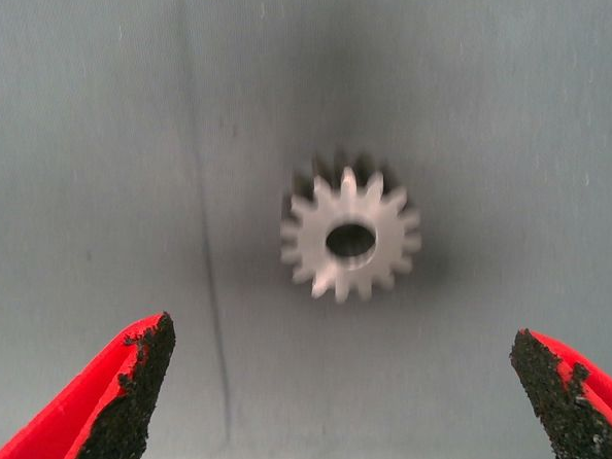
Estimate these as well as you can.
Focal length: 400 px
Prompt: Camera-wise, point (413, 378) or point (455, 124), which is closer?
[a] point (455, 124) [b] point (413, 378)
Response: [a] point (455, 124)

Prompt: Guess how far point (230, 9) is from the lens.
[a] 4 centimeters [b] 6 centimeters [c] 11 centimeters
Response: [c] 11 centimeters

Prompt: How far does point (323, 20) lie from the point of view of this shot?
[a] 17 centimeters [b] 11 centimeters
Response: [b] 11 centimeters

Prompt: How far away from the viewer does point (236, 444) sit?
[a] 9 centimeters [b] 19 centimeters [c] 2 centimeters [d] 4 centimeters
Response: [b] 19 centimeters

